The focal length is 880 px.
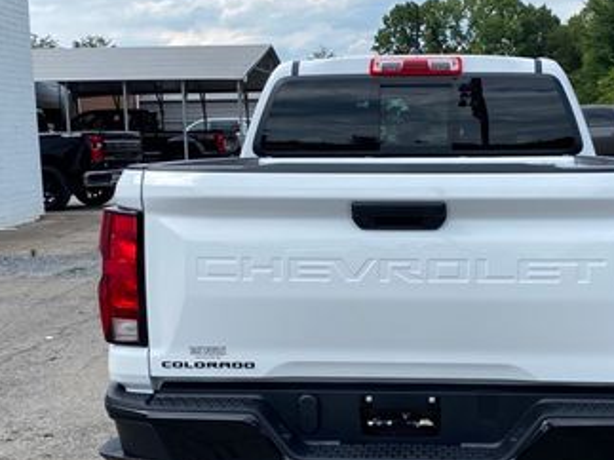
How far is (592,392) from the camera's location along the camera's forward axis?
2740 mm

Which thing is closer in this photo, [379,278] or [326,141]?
[379,278]

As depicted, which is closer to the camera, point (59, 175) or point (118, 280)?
point (118, 280)

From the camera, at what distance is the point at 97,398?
5632 mm

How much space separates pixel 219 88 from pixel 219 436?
32.2 m

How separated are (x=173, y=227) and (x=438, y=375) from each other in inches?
38.3

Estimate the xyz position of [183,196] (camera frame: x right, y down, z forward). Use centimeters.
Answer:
(-38, -10, 283)

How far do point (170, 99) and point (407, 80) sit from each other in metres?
40.7

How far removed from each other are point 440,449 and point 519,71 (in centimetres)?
264

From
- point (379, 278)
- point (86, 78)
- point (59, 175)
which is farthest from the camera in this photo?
point (86, 78)

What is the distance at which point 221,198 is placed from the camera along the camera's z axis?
2.81 meters

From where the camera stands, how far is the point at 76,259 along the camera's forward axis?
1149 centimetres

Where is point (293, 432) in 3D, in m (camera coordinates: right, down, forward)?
(-0.04, 0.67, 2.89)

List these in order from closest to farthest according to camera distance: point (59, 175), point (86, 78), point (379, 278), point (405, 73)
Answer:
point (379, 278)
point (405, 73)
point (59, 175)
point (86, 78)

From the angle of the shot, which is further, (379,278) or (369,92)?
(369,92)

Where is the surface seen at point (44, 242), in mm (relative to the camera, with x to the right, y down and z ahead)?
(-3832, 198, 13400)

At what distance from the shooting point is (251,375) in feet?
9.49

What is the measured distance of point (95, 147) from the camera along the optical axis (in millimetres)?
18768

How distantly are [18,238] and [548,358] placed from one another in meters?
12.4

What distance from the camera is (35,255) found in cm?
1187

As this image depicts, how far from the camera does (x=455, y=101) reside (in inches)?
186

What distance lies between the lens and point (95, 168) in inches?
740

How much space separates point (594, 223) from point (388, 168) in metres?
0.68
